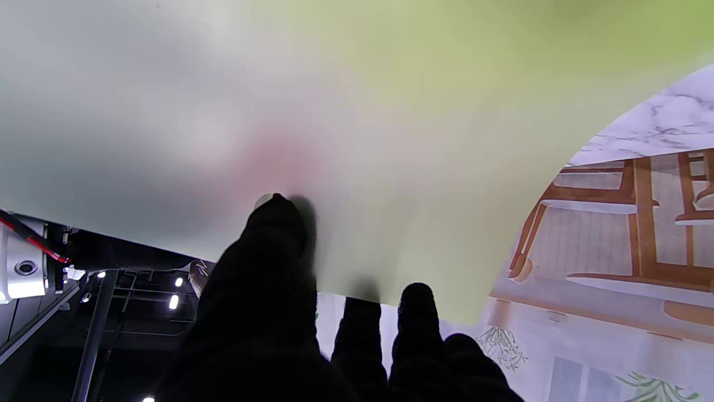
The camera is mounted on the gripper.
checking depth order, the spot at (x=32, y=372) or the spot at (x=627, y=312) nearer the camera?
The spot at (x=627, y=312)
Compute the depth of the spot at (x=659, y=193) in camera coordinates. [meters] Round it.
0.43 meters
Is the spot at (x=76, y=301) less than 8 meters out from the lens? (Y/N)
Y
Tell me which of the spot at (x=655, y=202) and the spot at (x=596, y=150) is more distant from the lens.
The spot at (x=655, y=202)
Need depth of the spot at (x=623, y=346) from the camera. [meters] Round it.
0.41 meters
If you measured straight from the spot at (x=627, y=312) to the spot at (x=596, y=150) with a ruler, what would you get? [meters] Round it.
0.27 meters
